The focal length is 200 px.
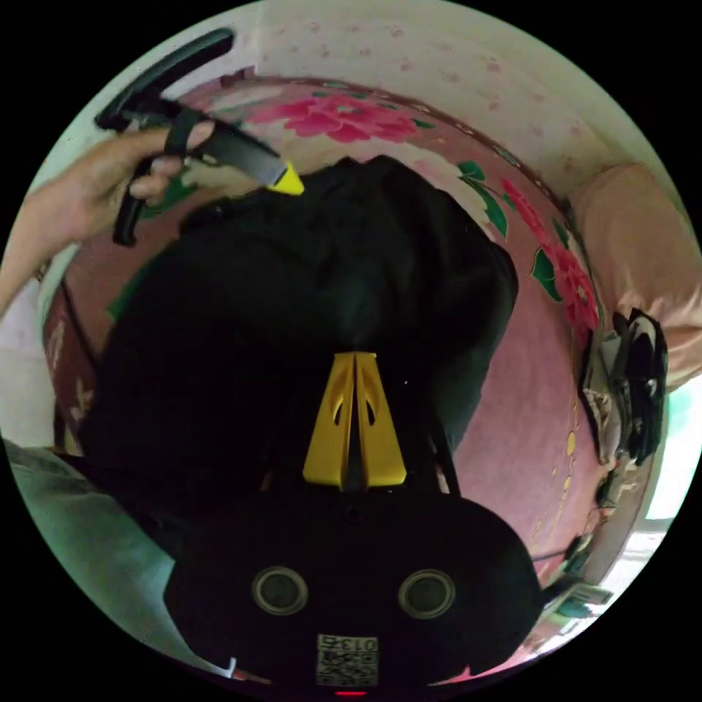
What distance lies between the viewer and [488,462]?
266 millimetres

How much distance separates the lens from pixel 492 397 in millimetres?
289

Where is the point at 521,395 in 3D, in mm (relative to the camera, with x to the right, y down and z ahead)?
(322, 74, 303)

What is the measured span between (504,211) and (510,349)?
49.6 cm

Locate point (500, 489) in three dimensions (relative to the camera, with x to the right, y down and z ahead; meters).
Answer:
(0.266, 0.239, 0.260)

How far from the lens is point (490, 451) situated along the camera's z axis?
0.270 meters

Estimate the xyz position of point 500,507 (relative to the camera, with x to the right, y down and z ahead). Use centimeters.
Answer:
(27.6, 28.1, 25.3)

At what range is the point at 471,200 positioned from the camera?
400 mm

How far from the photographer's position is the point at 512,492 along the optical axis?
263 mm

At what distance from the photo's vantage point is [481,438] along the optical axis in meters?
0.272

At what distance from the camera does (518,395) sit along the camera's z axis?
30.1cm

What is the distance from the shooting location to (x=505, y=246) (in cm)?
38.5

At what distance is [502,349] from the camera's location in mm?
312
